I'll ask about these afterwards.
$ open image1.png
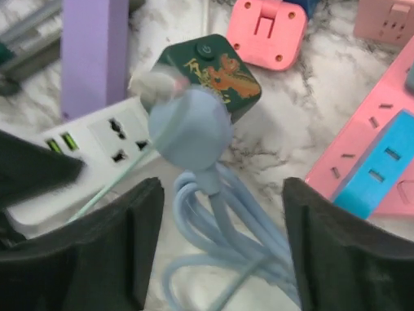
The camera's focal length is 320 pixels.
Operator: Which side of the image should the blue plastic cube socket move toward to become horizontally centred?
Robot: left
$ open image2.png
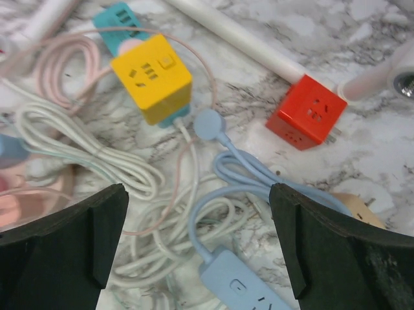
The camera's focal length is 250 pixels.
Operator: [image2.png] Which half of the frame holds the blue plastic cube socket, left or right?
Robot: left
